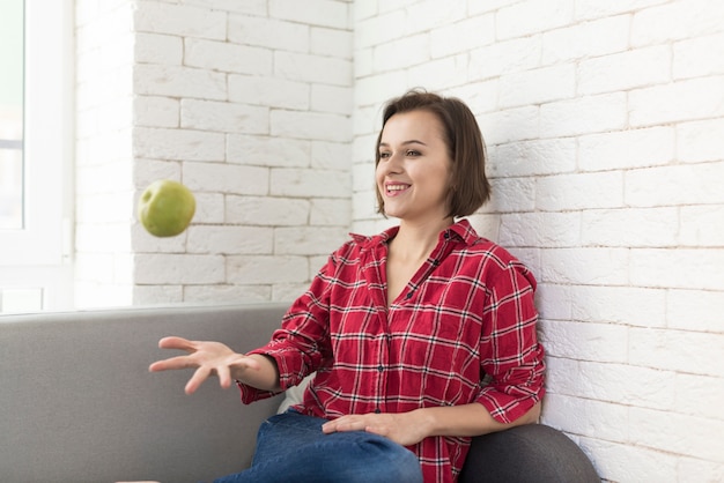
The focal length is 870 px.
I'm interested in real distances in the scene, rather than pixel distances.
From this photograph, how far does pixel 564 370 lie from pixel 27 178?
5.33 feet

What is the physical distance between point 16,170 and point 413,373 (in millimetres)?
1399

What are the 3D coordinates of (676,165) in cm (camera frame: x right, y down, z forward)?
(62, -15, 170)

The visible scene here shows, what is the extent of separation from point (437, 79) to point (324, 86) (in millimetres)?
463

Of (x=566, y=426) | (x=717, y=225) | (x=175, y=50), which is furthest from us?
(x=175, y=50)

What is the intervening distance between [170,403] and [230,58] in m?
1.00

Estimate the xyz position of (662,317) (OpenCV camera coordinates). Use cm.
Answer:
(60, 15, 172)

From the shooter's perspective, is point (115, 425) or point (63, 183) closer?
point (115, 425)

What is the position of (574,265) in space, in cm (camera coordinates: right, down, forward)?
(47, 5, 191)

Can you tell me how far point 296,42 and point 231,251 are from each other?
66cm

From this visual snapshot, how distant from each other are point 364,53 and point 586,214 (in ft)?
3.38

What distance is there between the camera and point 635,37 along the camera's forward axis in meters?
1.78

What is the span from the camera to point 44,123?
2557mm

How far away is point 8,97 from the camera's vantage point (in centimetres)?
253

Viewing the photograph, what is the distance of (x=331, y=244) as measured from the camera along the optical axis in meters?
2.68

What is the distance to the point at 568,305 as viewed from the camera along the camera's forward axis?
1.92 meters

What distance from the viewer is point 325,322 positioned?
2.10 metres

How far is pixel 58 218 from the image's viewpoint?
257 centimetres

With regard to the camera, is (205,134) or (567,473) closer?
(567,473)

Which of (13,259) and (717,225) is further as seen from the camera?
(13,259)

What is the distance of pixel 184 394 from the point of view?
209 centimetres

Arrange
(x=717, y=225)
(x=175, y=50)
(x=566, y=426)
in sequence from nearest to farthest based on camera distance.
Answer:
(x=717, y=225) → (x=566, y=426) → (x=175, y=50)

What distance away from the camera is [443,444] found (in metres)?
1.86
